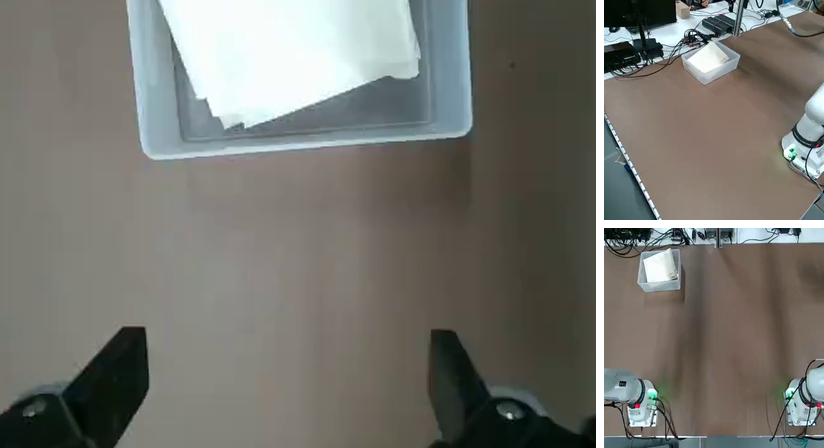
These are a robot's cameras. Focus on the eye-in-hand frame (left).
### what in-plane offset gets the end effector aligned with the cloth at 285,0 in the wrist cam view
(in mm) Just the number. Count right and up as positive.
(-29, 182)

### The box at 290,143 sideways from the fingers: how far (mm)? Just the number. Count right as positive.
-25

### In the approach direction, what's the distance between the fingertips and the box at 290,143 (mm)? Just the number.
350

### From the gripper's perspective, how far above or below its aim is the box at 290,143 (mm)? Just the number. Count up as positive.
43

